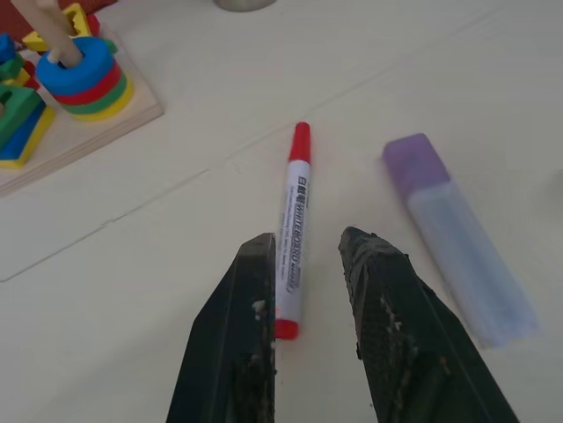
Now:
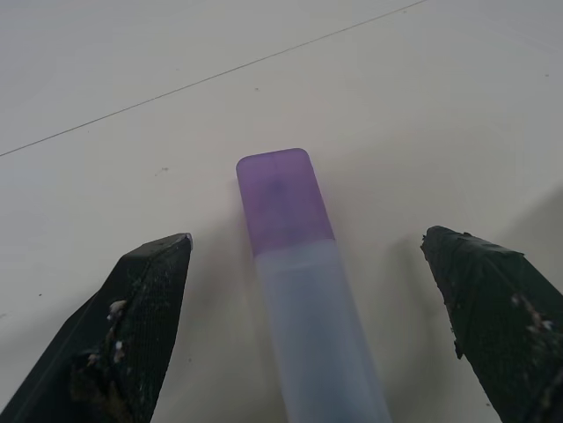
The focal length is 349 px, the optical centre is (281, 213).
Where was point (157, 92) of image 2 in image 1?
[305, 111]
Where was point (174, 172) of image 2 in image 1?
[335, 159]
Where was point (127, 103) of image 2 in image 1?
[287, 120]
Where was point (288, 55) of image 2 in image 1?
[386, 76]
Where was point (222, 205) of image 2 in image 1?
[372, 175]
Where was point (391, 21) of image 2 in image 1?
[453, 42]
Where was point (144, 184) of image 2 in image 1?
[318, 168]
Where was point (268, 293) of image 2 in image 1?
[423, 214]
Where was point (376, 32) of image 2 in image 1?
[445, 51]
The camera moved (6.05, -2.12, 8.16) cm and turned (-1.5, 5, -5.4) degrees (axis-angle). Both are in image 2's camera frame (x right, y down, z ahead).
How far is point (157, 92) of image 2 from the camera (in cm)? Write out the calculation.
Same point in image 1: (305, 111)
Lens distortion: small
Without the rotation = (305, 111) rotated by (1.5, -5, 5.4) degrees = (285, 103)
Disparity in x = 285 - 157 = 128 px
Pixels from centre = 285 - 281 = 4 px
Depth = (focal length · move right - pixels from centre · move ahead) / disparity = (349 · 6.05 - 4 · 8.16) / 128 = (2111.45 - 32.64) / 128 = 2078.81 / 128 = 16.2 cm
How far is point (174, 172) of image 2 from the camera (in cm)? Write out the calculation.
Same point in image 1: (335, 159)
Lens distortion: small
Without the rotation = (335, 159) rotated by (1.5, -5, 5.4) degrees = (310, 154)
Disparity in x = 310 - 174 = 136 px
Pixels from centre = 310 - 281 = 29 px
Depth = (focal length · move right - pixels from centre · move ahead) / disparity = (349 · 6.05 - 29 · 8.16) / 136 = (2111.45 - 236.64) / 136 = 1874.81 / 136 = 13.8 cm
